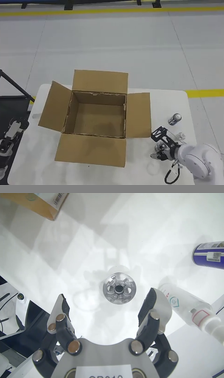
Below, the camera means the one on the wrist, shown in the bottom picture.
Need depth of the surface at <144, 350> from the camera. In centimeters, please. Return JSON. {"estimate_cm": 5.5}
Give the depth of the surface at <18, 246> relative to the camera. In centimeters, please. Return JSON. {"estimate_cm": 19.4}
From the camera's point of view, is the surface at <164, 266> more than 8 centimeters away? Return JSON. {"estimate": true}
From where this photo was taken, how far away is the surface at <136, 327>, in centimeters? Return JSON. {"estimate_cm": 23.1}
